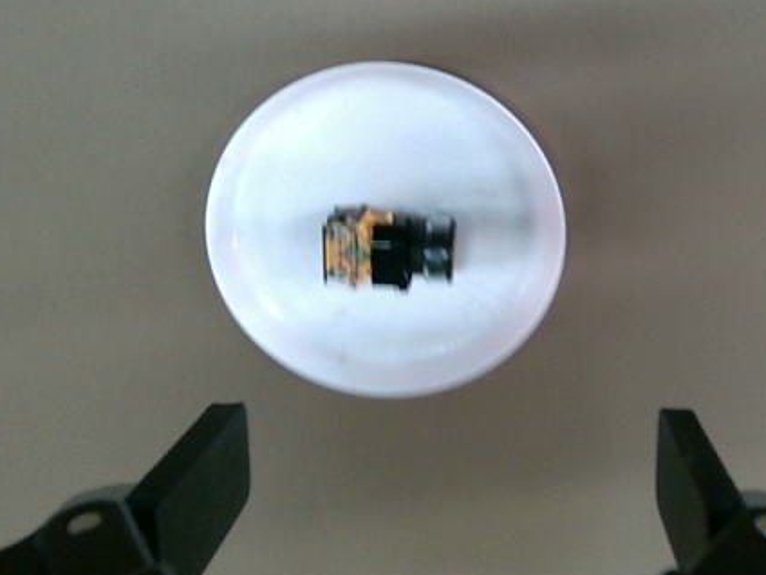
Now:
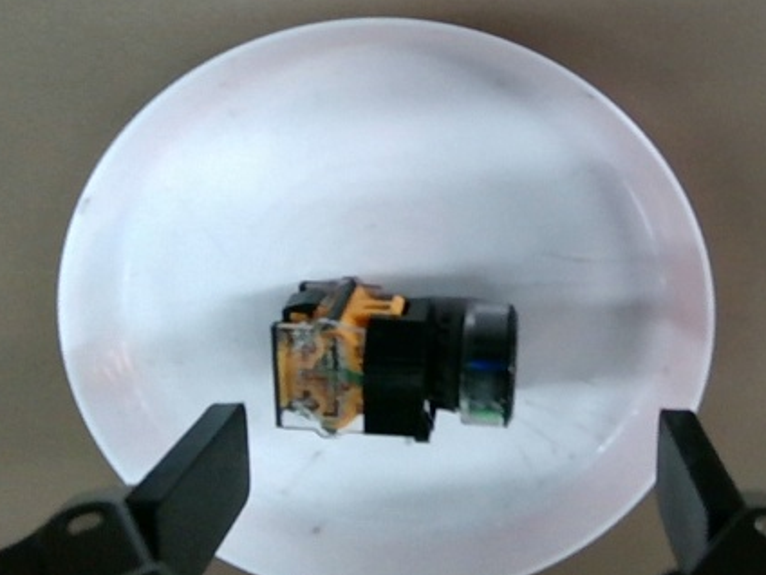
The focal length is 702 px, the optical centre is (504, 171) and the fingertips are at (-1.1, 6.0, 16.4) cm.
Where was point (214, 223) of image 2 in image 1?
[286, 173]
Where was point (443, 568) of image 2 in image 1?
[416, 376]
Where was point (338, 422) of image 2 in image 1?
[357, 279]
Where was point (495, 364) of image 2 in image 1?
[443, 250]
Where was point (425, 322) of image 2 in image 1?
[405, 227]
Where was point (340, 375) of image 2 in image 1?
[359, 253]
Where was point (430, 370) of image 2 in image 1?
[407, 252]
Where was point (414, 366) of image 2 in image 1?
[399, 248]
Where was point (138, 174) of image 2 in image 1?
[247, 146]
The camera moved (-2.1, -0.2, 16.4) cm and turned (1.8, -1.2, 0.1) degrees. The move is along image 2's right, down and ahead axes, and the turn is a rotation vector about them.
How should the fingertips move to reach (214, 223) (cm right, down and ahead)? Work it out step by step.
In image 1: (286, 173)
Lens distortion: small
With the camera's turn undone = (286, 173) rotated by (-1.8, 1.2, -0.1) degrees = (302, 195)
Shift in x = 302 - 214 = 88 px
Pixels from centre = 302 - 504 = -202 px
Depth = (focal length * move right - pixels from centre * move ahead) / shift = (702 * (-2.1) - (-202) * 16.4) / 88 = (-1474.2 - (-3312.8)) / 88 = 1838.6 / 88 = 20.9 cm
Right of the camera = (x - centre x) * depth / focal length = (214 - 504) * 20.9 / 702 = -8.6 cm
Down from the camera = (y - centre y) * depth / focal length = (223 - 171) * 20.9 / 702 = 1.5 cm
Offset = (right, down, depth) - fingertips = (-8.6, 1.5, 20.9) - (-1.1, 6.0, 16.4) = (-7.5, -4.5, 4.5) cm
Between the fingers? no
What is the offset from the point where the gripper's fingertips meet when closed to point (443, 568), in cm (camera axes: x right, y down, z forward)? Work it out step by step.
In image 1: (416, 376)
Lens distortion: small
With the camera's turn undone = (416, 376) rotated by (-1.8, 1.2, -0.1) degrees = (430, 400)
Shift in y = 400 - 568 = -168 px
Pixels from centre = 400 - 171 = 229 px
Depth = (focal length * move down - pixels from centre * move ahead) / shift = (702 * (-0.2) - 229 * 16.4) / (-168) = (-140.4 - 3755.6) / (-168) = -3896 / (-168) = 23.2 cm
Right of the camera ~ -2.0 cm
Down from the camera ~ 13.3 cm
Offset = (right, down, depth) - fingertips = (-2.0, 13.3, 23.2) - (-1.1, 6.0, 16.4) = (-0.9, 7.3, 6.8) cm
Between the fingers? no
